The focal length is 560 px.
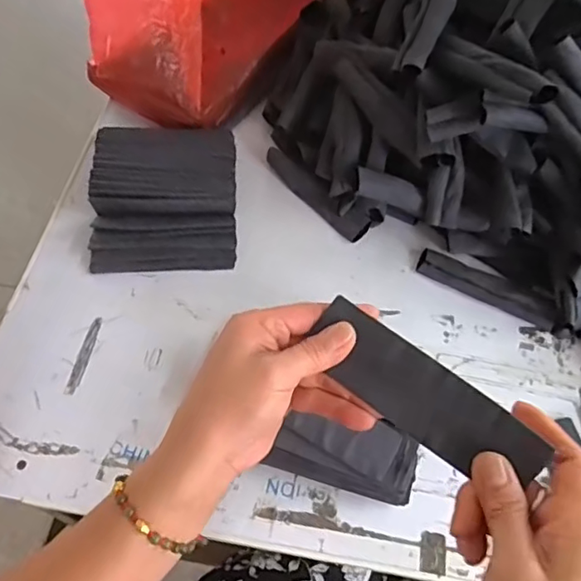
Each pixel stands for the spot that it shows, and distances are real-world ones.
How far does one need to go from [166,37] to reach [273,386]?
481 mm

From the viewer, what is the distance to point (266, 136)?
71.2cm

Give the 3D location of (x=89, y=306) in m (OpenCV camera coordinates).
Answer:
(-0.204, 0.016, 0.567)

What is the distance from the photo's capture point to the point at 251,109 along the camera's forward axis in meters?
0.72

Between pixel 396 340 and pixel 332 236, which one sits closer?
pixel 396 340

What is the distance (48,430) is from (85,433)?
1.26 inches

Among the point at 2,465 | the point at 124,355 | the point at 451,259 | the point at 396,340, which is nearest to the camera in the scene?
the point at 396,340

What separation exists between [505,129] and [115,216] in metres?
0.41

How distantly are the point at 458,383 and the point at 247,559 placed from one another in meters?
0.32

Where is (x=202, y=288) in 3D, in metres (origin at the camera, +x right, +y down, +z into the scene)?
(-0.093, -0.002, 0.590)

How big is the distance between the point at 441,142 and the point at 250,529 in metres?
0.40

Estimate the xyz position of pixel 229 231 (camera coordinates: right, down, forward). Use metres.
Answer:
(-0.067, -0.064, 0.610)

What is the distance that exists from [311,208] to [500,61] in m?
0.24

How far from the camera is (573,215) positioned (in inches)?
21.32

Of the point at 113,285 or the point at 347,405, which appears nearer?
the point at 347,405

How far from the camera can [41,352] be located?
0.54 metres

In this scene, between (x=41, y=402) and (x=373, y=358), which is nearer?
(x=373, y=358)

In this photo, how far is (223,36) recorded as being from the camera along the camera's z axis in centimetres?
70.6

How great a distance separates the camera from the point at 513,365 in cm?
57.8

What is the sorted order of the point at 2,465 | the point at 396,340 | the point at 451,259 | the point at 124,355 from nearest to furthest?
1. the point at 396,340
2. the point at 2,465
3. the point at 124,355
4. the point at 451,259

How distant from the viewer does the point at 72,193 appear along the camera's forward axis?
627mm

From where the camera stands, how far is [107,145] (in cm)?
62.3

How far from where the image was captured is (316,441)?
47.1 cm
